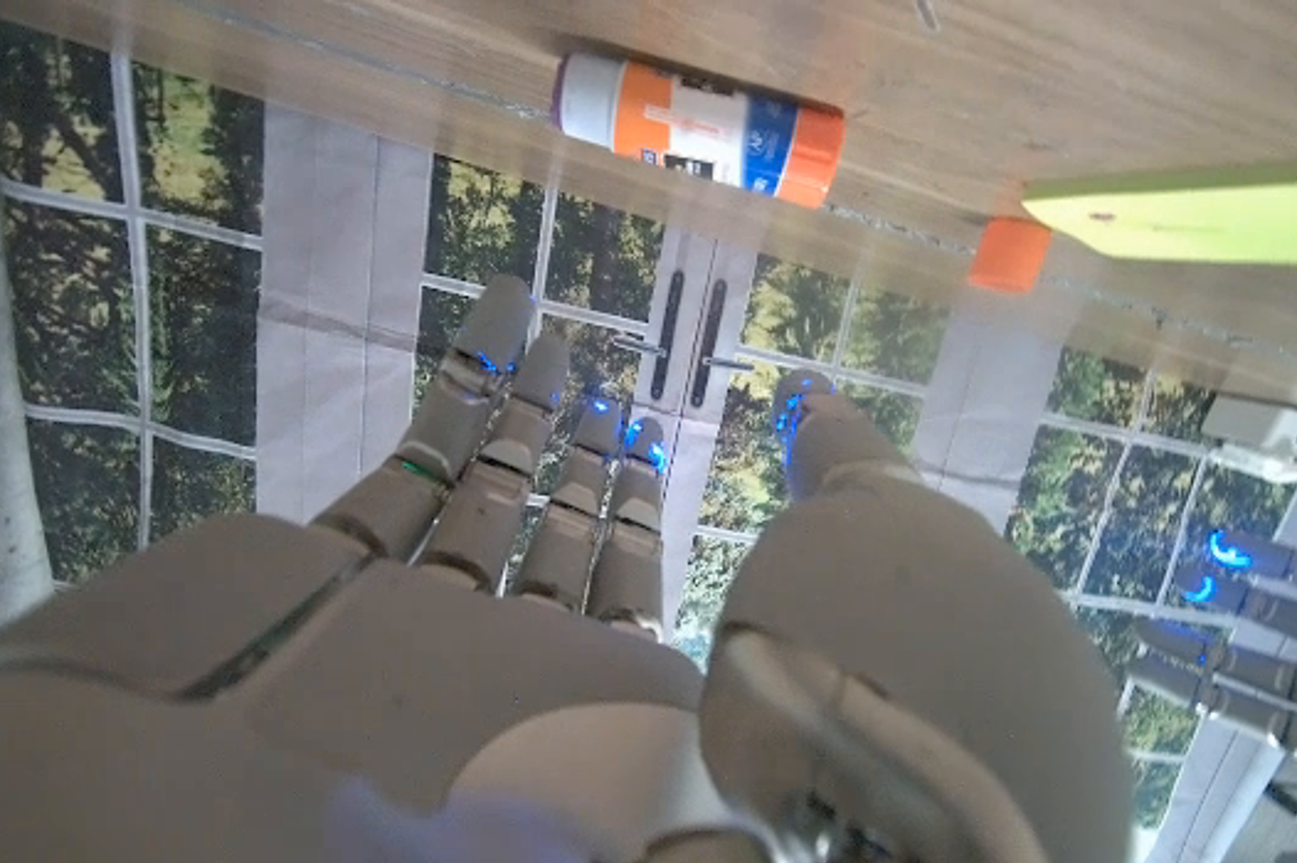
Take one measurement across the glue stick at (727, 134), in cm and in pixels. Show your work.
True span ≈ 10.1 cm
Endpoints: (556, 91), (838, 163)
Span in pixels = √((838 - 556)² + (163 - 91)²) = 291 px
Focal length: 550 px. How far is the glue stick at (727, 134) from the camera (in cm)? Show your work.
Distance = focal length · true span / span in pixels = 550 · 10.1 / 291 = 19.1 cm
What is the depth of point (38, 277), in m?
0.52
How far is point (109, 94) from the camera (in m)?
0.48
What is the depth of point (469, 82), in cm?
26.3
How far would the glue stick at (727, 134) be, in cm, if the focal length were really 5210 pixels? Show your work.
Distance = focal length · true span / span in pixels = 5210 · 10.1 / 291 = 180.8 cm
